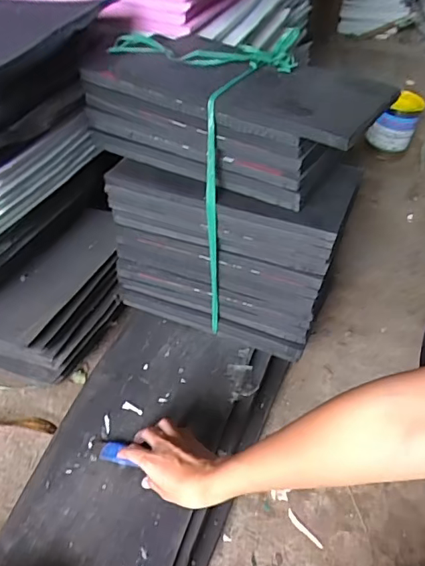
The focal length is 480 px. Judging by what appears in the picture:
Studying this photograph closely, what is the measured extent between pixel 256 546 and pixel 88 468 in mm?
218

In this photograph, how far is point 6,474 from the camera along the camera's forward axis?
23.98 inches

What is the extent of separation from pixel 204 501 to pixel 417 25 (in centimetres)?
206.2

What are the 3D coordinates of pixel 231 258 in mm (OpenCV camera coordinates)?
(25, -30, 600)

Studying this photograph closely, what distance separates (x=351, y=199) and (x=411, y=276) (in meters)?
0.387

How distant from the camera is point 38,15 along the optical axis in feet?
2.303

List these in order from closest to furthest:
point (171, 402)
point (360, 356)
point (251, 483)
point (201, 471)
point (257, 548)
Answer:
1. point (251, 483)
2. point (201, 471)
3. point (257, 548)
4. point (171, 402)
5. point (360, 356)

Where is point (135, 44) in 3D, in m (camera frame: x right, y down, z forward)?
(-0.089, -0.277, 0.581)

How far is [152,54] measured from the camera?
22.68 inches

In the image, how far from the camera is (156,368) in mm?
664

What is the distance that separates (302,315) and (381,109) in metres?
0.253

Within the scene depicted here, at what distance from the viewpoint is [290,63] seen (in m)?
0.551

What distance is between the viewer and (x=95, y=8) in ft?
2.168

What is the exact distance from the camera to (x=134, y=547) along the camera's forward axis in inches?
19.31

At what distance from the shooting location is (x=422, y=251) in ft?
3.023

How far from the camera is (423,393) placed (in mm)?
293

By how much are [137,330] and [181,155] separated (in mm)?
278

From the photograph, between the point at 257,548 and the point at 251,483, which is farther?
the point at 257,548

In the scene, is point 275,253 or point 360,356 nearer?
point 275,253

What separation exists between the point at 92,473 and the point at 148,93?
17.24 inches

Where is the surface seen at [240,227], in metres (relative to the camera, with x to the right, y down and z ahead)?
(0.033, -0.064, 0.559)

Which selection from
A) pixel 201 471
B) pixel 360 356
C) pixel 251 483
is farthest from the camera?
pixel 360 356

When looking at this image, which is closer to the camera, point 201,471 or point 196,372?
point 201,471
